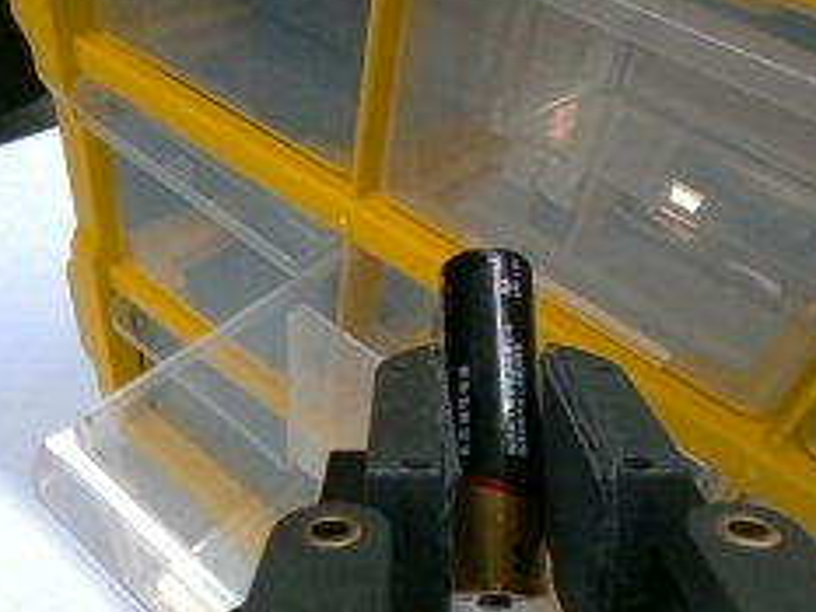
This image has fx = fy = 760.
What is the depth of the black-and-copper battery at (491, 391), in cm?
10.1
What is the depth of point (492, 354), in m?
0.10
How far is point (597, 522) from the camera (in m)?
0.07
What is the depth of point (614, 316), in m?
0.18
